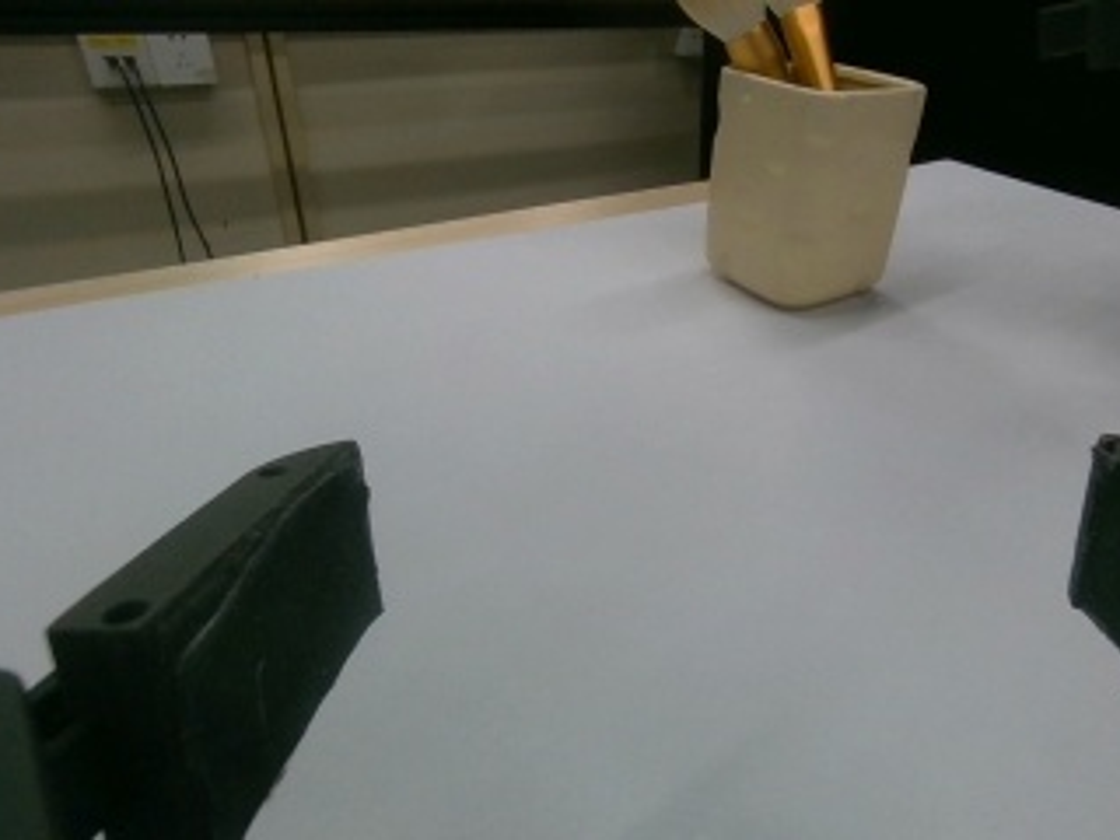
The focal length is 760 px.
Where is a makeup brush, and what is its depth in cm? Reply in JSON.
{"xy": [747, 54], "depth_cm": 36.8}
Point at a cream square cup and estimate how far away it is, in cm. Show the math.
Location: (810, 166)
Opposite edges: (799, 304), (822, 92)
Size in pixels = sqrt((822 - 799)^2 + (304 - 92)^2) = 213 px
True size ≈ 10.1 cm
Depth = focal length * true size / size in pixels = 760 * 10.1 / 213 = 36.0 cm
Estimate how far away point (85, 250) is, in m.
1.219
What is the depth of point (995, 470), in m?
0.287
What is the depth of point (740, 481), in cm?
27.2
